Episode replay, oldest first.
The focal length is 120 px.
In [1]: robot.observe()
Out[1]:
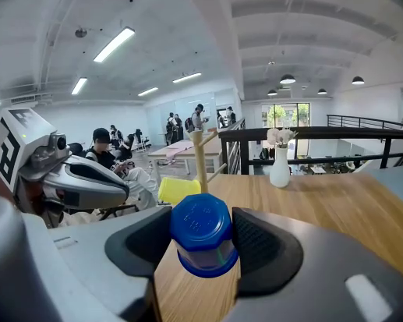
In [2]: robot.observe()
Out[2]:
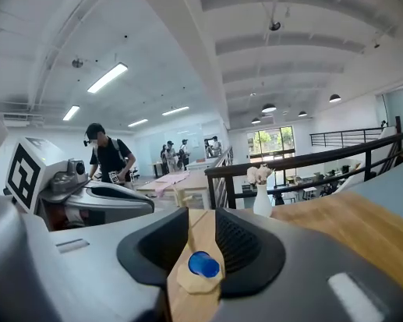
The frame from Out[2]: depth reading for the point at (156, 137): 576 centimeters
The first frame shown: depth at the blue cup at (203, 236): 8 centimeters
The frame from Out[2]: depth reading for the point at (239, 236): 8 centimeters
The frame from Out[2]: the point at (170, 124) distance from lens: 561 centimeters
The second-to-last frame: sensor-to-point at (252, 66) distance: 389 centimeters
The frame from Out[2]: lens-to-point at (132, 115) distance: 554 centimeters
